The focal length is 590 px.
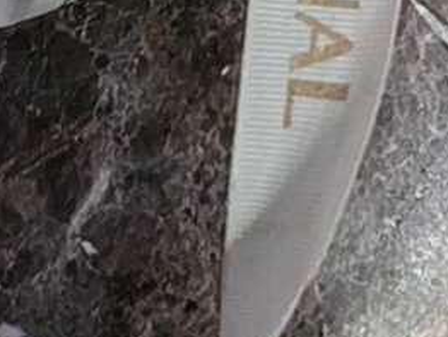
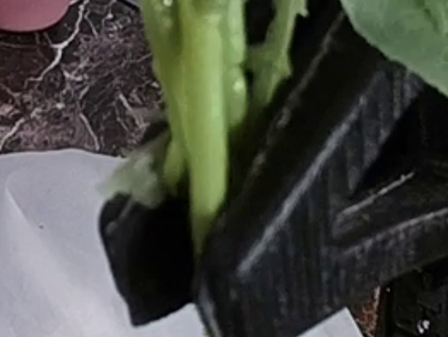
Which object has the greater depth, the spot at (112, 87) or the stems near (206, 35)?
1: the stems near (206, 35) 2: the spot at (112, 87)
2: the spot at (112, 87)

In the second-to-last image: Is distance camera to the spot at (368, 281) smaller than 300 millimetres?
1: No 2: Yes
2: Yes

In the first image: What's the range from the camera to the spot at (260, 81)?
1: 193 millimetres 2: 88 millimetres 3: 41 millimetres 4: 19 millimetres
2: 88 millimetres

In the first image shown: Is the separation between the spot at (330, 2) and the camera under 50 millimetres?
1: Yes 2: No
2: No

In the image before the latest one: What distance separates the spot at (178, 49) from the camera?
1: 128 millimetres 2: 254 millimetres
1: 128 millimetres

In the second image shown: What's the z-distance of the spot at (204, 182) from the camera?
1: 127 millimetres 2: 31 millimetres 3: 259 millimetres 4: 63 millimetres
4: 63 millimetres

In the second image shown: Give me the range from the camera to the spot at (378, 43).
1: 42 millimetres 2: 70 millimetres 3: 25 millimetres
2: 70 millimetres

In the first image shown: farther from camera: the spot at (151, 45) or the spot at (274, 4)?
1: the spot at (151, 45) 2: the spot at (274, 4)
1: the spot at (151, 45)

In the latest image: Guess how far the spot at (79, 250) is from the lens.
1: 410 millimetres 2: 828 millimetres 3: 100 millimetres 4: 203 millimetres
1: 410 millimetres

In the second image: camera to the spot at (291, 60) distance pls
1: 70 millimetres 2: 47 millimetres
1: 70 millimetres

